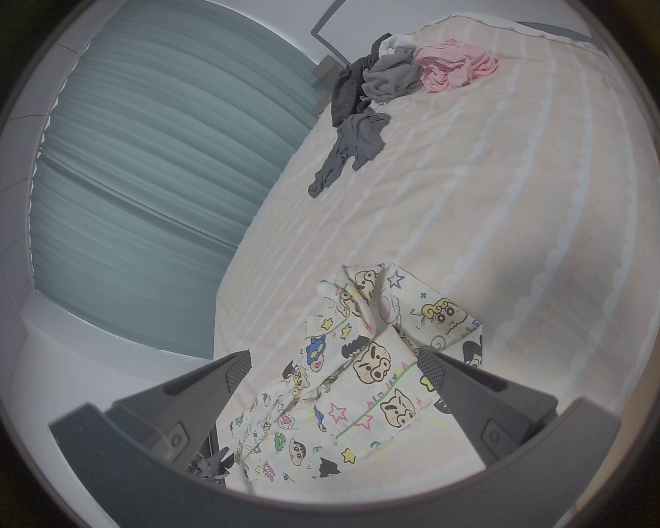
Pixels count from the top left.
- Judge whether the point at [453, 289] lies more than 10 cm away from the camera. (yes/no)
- yes
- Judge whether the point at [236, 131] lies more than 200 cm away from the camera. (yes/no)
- no
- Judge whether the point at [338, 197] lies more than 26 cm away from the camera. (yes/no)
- yes
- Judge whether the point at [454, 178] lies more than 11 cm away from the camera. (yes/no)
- yes
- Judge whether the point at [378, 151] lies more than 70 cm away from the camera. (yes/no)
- no
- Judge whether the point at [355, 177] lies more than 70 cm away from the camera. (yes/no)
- no
